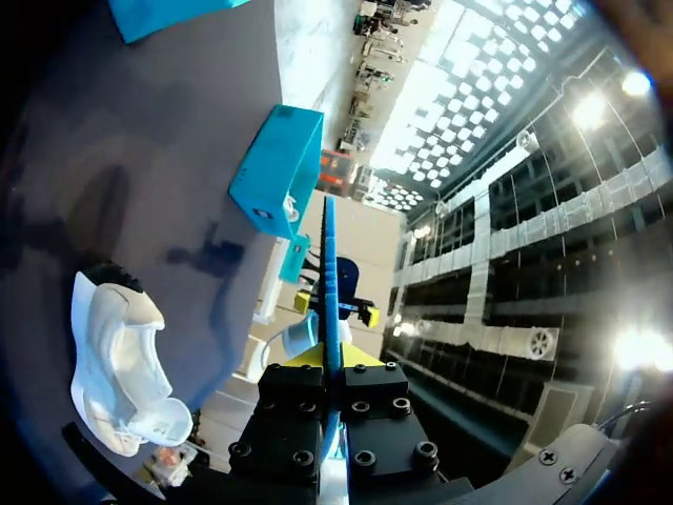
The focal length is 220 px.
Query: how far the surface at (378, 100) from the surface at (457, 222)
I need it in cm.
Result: Just about 442 centimeters.
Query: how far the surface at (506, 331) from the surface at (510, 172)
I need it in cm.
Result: Just about 403 centimeters.
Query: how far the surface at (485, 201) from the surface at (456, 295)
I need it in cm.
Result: Just about 267 centimeters.
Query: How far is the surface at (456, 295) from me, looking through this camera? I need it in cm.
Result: The depth is 522 centimeters.
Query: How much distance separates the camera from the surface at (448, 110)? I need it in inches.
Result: It's 185 inches away.
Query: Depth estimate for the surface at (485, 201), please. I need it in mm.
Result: Close to 4890 millimeters.
